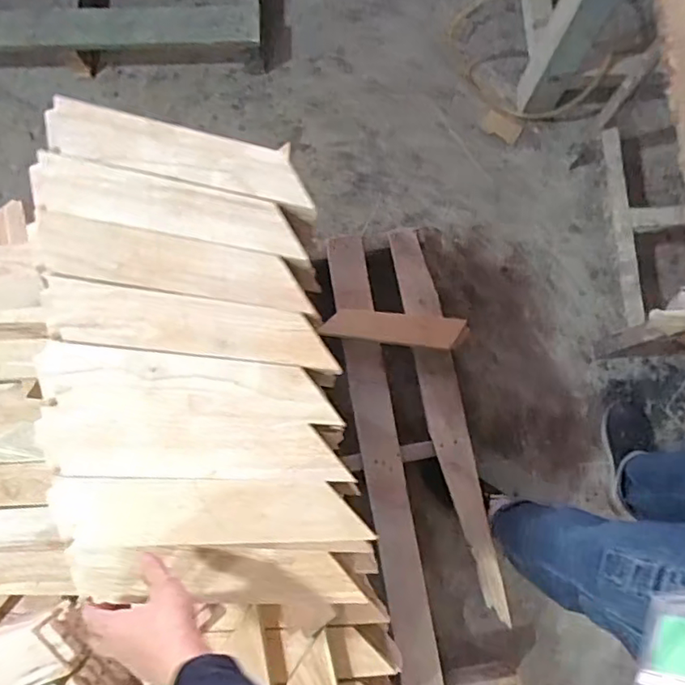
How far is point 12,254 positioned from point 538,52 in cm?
110.1

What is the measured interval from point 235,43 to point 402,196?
0.486m

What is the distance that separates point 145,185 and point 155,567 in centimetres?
36.9

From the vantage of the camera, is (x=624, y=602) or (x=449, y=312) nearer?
(x=624, y=602)

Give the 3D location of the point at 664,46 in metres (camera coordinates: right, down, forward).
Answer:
(0.377, -0.346, 0.687)

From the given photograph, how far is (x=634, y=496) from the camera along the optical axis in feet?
3.406

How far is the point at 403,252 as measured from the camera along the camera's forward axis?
118.9 centimetres

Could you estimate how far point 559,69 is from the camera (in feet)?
3.980

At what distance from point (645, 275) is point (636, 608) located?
1031mm

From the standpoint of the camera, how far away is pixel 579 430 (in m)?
1.259

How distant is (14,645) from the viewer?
2.245 feet

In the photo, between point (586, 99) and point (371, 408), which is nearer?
point (371, 408)

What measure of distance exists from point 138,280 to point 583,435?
1.019 metres

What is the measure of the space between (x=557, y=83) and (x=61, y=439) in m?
1.196

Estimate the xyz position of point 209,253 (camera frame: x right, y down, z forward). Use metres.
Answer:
(-0.133, -0.089, 0.587)

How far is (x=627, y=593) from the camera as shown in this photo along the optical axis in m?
0.537

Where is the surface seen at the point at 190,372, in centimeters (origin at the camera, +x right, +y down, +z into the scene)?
(-14.6, 2.9, 56.4)

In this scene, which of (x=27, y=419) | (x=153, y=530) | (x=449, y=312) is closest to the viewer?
(x=153, y=530)

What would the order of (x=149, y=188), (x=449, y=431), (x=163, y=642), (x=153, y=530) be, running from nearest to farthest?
(x=163, y=642) → (x=153, y=530) → (x=149, y=188) → (x=449, y=431)

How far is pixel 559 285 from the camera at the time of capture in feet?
4.295

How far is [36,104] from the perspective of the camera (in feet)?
4.568

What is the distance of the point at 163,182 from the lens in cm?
59.9

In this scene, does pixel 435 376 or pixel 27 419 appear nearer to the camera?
pixel 27 419
